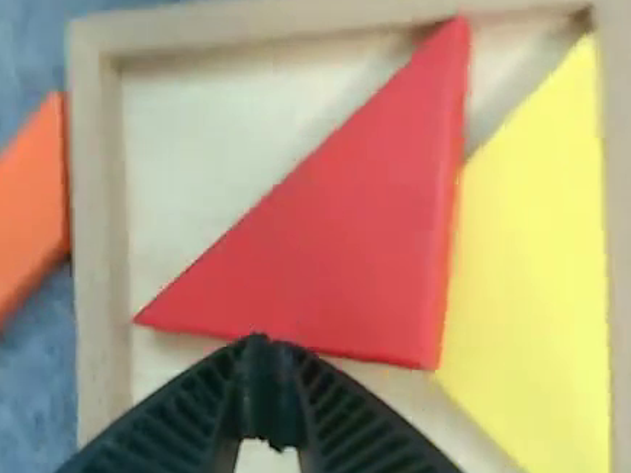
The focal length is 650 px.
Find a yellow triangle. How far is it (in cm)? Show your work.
Location: (528, 317)
Edges: (449, 296), (609, 294)
Apparent span = √((609 − 449)² + (296 − 294)²) = 160 px
True span ≈ 2.9 cm
Distance = focal length × true span ÷ apparent span = 650 × 2.9 ÷ 160 = 11.8 cm
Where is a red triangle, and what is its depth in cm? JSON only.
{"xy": [341, 247], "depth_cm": 13.2}
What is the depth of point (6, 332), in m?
0.16
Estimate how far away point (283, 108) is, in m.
0.14
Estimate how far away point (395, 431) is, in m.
0.10
